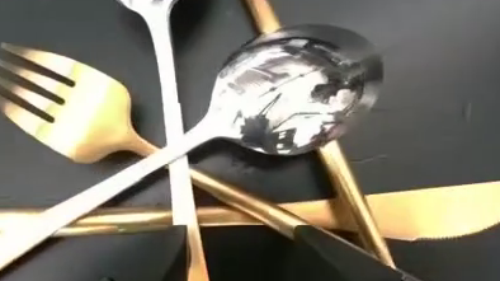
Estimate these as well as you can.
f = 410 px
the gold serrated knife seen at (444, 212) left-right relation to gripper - Right.
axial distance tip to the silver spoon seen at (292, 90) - 0.7 centimetres.
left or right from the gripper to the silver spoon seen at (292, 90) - Right.
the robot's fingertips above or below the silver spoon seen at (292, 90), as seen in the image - Below.
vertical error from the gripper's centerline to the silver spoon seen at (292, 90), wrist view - 4.0 centimetres up.
